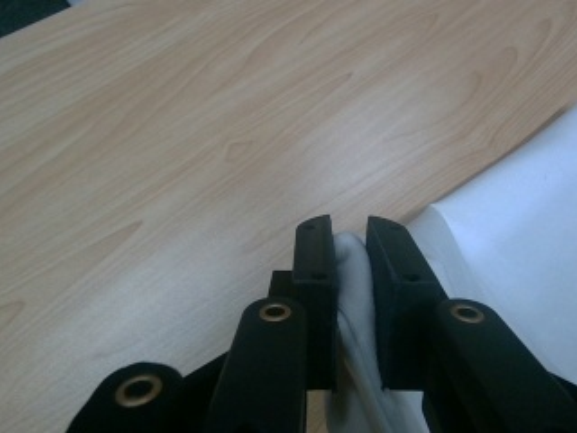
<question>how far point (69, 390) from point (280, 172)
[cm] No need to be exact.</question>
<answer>16 centimetres</answer>
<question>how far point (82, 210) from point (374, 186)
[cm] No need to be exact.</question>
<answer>18 centimetres</answer>
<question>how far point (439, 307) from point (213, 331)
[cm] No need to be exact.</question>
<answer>16 centimetres</answer>
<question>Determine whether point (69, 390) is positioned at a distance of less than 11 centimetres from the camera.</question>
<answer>No</answer>
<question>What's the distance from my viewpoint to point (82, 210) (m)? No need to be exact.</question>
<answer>0.24 metres</answer>
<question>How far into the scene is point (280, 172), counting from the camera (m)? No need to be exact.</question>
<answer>0.25 metres</answer>
